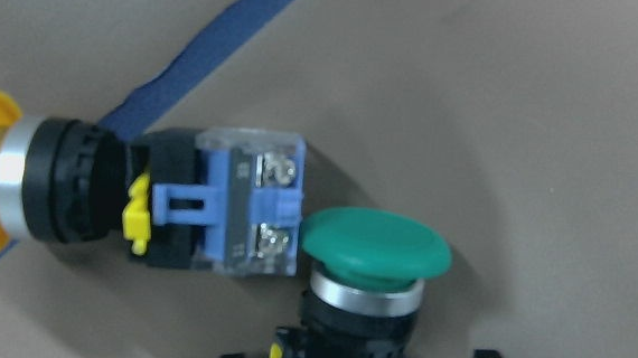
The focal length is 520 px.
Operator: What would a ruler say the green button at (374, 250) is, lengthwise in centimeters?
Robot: about 3.6 centimetres
